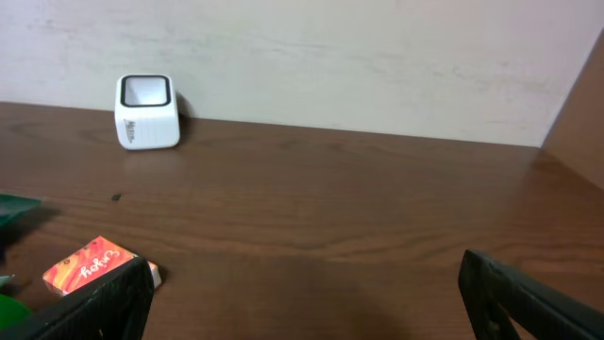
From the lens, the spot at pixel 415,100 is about 59.7 centimeters away.
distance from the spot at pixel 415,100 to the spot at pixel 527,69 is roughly 20.8 centimeters
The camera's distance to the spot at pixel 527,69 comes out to 56.7 centimeters.
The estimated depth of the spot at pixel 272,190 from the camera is 42.1 centimeters.
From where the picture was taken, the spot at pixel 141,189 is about 39.2 centimeters away.
